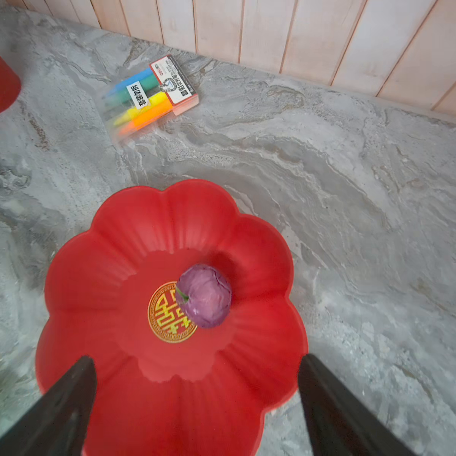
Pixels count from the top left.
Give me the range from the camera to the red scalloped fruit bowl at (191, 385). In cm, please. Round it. approx. 26 centimetres
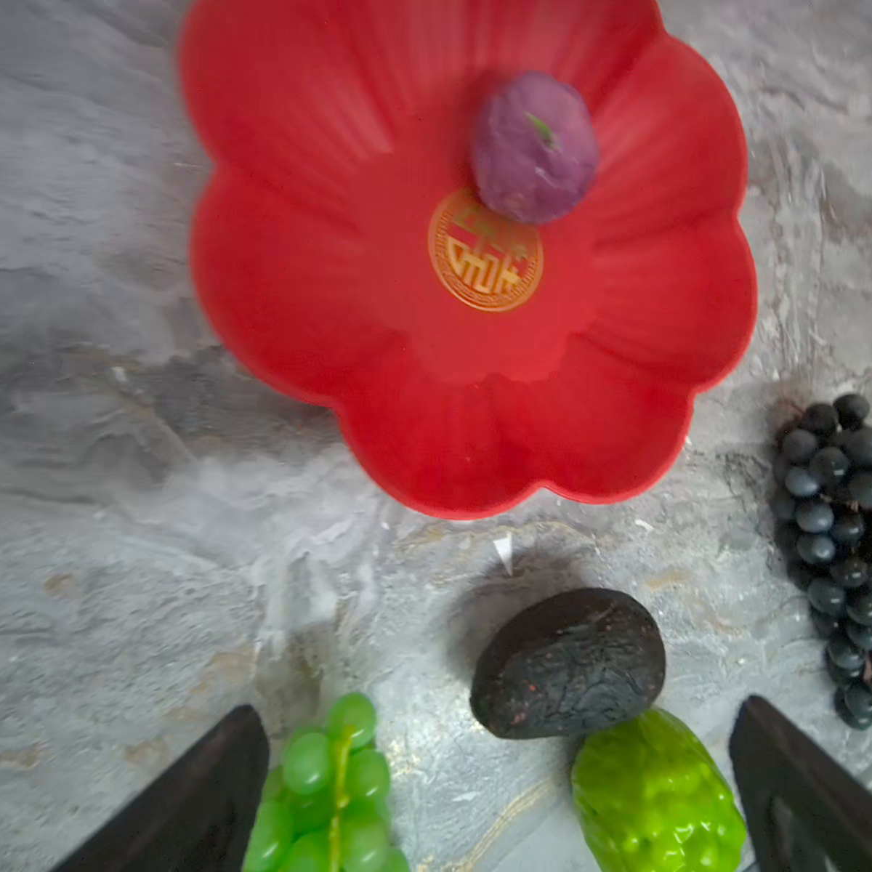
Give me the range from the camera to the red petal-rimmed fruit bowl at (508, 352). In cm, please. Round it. approx. 25 centimetres
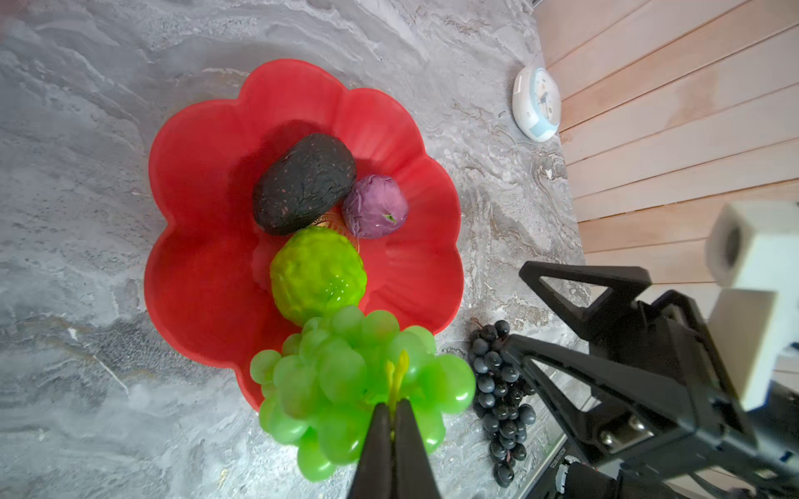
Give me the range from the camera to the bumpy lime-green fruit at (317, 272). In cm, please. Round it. approx. 18 centimetres
